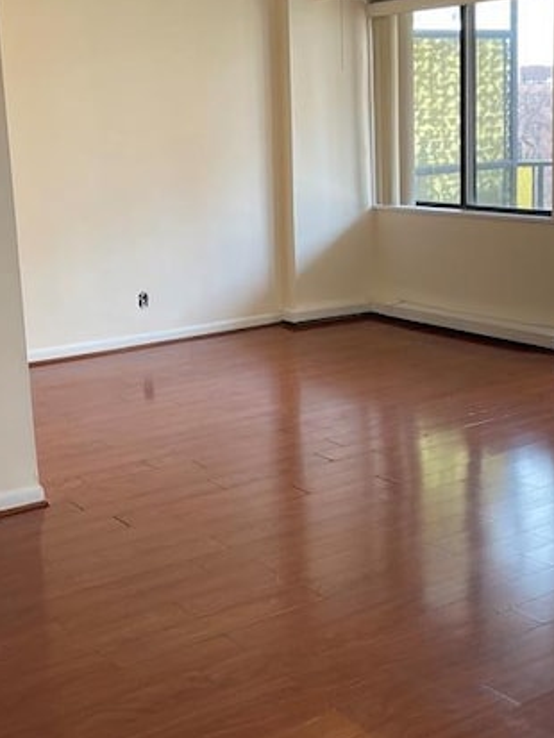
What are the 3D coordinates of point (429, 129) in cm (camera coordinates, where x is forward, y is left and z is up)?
(722, -104, 163)

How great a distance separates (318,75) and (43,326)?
2505 millimetres

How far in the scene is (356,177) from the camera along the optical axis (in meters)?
7.58

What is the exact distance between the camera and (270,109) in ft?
24.0

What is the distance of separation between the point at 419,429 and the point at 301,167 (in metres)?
2.91

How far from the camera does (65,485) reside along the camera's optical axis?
4466 millimetres

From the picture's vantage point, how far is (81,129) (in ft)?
21.5

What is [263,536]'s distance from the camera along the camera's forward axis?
382 cm

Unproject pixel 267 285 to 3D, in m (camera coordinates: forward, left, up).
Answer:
(7.50, 0.06, 0.59)

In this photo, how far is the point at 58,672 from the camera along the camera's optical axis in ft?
9.76

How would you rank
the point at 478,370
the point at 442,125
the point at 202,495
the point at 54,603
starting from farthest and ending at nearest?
the point at 442,125
the point at 478,370
the point at 202,495
the point at 54,603

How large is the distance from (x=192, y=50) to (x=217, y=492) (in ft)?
11.9

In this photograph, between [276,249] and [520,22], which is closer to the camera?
[520,22]

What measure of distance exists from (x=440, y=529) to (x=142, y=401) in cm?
232

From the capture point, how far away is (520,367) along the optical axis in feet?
19.8

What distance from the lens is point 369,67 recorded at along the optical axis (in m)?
7.46

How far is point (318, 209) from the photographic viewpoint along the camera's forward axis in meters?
7.47

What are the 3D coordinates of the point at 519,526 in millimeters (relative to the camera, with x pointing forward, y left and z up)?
(3795, -860, -557)

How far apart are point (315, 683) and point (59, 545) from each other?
4.41ft

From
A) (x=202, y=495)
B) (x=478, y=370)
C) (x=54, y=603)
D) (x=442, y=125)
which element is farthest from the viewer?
(x=442, y=125)

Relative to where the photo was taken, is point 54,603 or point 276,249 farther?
point 276,249

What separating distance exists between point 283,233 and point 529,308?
1858 millimetres

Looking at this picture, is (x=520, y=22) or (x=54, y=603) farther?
(x=520, y=22)
